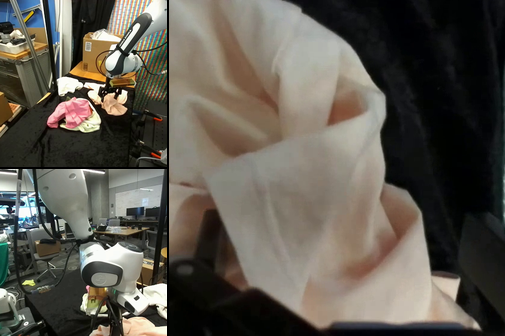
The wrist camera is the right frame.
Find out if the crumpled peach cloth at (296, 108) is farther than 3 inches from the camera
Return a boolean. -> true
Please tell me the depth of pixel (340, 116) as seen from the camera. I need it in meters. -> 0.185
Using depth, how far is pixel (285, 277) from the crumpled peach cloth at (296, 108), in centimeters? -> 6.5
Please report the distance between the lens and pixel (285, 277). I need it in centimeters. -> 15.7
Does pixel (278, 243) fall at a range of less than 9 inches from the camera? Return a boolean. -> true
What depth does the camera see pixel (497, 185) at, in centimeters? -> 23.2
